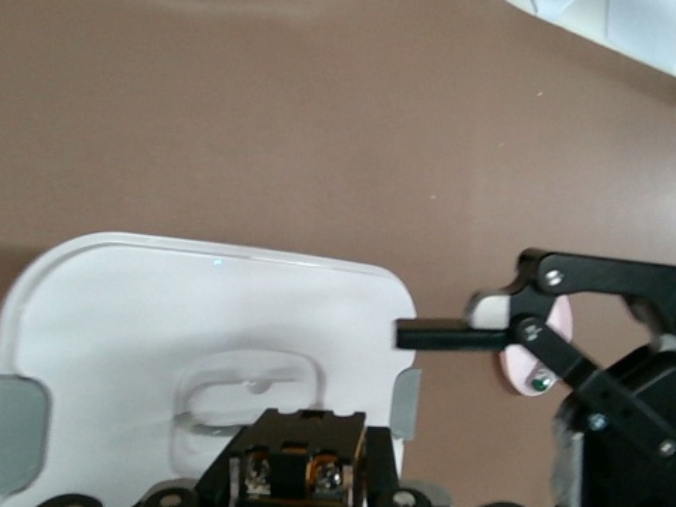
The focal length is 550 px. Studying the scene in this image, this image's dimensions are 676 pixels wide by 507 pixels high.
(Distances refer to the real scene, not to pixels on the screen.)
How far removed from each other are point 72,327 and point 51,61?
9.64 inches

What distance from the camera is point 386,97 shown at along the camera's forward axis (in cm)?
65.6

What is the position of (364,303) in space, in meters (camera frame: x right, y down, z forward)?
(0.021, 0.041, 0.448)

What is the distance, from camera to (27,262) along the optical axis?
0.43m

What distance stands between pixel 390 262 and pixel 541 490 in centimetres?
54.5

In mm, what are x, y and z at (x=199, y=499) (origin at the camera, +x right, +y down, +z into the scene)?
(-30, 53, 115)

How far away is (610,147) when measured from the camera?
98.6cm

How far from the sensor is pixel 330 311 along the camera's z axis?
0.43 m

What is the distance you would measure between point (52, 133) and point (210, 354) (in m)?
0.23

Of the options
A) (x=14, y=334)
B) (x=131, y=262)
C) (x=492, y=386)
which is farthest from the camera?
(x=492, y=386)

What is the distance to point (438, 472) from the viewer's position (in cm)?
74.8

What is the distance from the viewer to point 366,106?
0.64 metres

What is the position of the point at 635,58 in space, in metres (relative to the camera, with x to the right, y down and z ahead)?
(0.560, -0.366, 1.022)

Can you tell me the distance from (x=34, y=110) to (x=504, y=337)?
1.341 ft

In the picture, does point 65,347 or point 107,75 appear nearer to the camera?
point 65,347

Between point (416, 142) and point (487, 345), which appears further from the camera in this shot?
point (416, 142)

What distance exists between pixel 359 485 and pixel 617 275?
0.12 m

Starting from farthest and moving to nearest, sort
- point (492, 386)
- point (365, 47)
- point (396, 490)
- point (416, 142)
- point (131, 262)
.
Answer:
point (492, 386)
point (416, 142)
point (365, 47)
point (131, 262)
point (396, 490)

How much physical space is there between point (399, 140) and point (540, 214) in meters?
0.32

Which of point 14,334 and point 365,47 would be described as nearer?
point 14,334

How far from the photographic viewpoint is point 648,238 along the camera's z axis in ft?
3.62

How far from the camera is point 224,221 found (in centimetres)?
53.5

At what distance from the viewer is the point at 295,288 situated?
40.7cm
